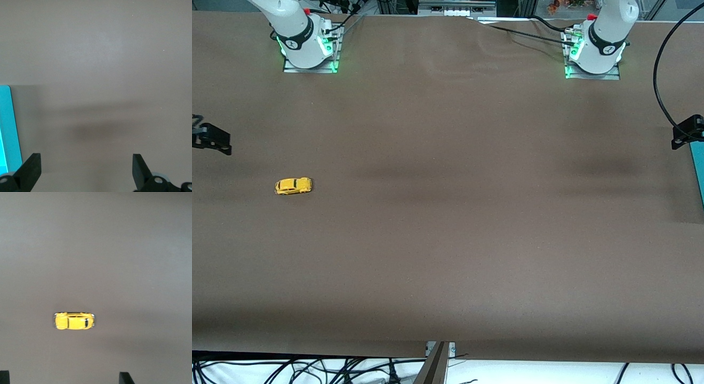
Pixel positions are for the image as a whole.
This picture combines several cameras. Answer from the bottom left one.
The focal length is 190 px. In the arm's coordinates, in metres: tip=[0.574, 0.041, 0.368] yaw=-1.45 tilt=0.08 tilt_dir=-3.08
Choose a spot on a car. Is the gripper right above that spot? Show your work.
Car: pixel (74, 321)
Spot straight below the gripper: (73, 304)
Gap right in the picture ≈ 0.003 m
Gap up in the picture ≈ -0.042 m
Picture right, in the arm's axes = (cos(yaw), sin(yaw)) = (cos(-1.45), sin(-1.45)) = (0.121, -0.993)
Picture up, in the arm's axes = (-sin(yaw), cos(yaw)) = (0.993, 0.121)
Move = gap right · picture right + gap up · picture up = 0.003 · (0.121, -0.993) + (-0.042) · (0.993, 0.121) = (-0.041, -0.008) m
Target = tip + move = (0.574, 0.041) + (-0.041, -0.008) = (0.533, 0.033) m
Length of the move = √((-0.041)² + (-0.008)²) = 0.042 m
Lined up (within 0.02 m)? 0.042 ≥ 0.02, so no
